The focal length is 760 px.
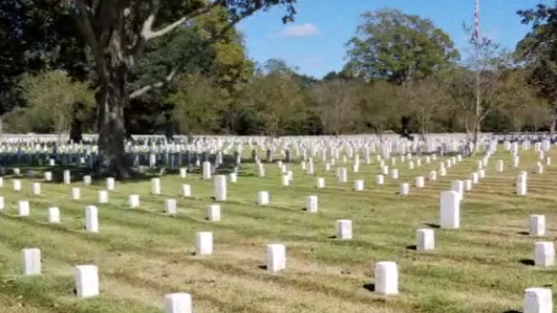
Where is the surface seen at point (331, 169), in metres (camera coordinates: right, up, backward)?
(1.80, -0.44, -25.63)

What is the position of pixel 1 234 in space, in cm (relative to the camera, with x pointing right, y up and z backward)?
(-431, -122, -1204)

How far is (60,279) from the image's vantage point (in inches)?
334

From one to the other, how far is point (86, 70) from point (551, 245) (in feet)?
89.2

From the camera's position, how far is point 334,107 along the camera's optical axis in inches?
2298

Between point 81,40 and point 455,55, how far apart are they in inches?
1954

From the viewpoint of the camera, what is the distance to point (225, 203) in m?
15.8

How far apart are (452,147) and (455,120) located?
74.8 ft

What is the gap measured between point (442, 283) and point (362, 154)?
88.9 ft

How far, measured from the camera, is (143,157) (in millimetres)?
33723

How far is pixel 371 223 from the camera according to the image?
12.5 meters

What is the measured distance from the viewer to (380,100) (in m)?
54.0

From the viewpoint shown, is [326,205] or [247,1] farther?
[247,1]

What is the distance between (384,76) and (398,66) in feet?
6.44

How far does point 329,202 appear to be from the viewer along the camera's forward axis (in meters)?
15.7

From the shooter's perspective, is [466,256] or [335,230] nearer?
[466,256]

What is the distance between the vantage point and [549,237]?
10.4 metres

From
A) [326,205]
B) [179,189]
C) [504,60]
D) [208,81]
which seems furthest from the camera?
[208,81]

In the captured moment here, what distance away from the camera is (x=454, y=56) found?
71.8 m

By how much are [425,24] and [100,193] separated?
59821 mm

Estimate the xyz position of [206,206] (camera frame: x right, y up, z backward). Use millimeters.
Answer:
(-1441, -997, -15284)

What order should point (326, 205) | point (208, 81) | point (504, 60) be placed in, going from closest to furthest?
point (326, 205) < point (504, 60) < point (208, 81)

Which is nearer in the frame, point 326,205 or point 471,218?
point 471,218
